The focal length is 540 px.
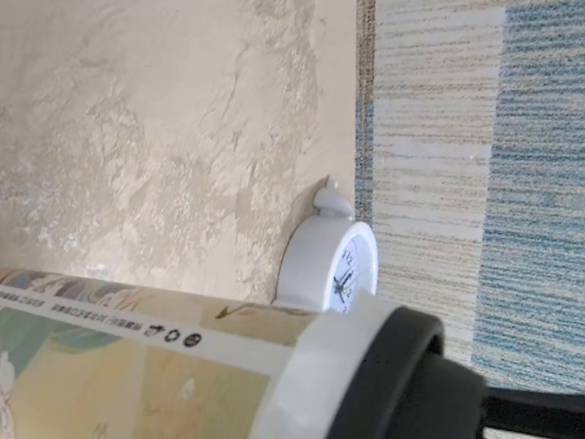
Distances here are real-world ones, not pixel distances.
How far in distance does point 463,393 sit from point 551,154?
1.403 ft

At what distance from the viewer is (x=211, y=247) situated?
334 millimetres

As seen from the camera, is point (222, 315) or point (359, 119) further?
point (359, 119)

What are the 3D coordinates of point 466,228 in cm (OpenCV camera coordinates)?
(16.0, 1.1, 54.3)

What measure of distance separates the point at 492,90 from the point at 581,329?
213mm

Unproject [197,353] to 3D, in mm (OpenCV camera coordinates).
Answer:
(-23, 30, 126)

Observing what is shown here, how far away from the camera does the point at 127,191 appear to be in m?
0.271

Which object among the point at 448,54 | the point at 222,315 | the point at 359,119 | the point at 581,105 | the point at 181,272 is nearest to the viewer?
the point at 222,315

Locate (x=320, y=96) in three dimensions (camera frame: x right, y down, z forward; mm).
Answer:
(17, -83, 434)

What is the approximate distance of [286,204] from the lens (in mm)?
406

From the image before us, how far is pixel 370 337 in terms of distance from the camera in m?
0.117

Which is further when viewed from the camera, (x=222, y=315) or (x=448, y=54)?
(x=448, y=54)

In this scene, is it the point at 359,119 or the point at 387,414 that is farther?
the point at 359,119

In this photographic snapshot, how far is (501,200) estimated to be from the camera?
52.3 cm

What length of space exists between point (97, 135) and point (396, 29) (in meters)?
0.357

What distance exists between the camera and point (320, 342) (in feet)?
0.383

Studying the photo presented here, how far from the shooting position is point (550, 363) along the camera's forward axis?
20.85 inches

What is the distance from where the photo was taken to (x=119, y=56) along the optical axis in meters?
0.263

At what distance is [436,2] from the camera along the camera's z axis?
52.1cm

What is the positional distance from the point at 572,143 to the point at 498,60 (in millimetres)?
89

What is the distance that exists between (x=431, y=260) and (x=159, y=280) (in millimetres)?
343

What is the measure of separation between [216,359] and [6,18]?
16.6 centimetres

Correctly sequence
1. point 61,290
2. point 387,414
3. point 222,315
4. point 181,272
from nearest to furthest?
1. point 387,414
2. point 222,315
3. point 61,290
4. point 181,272
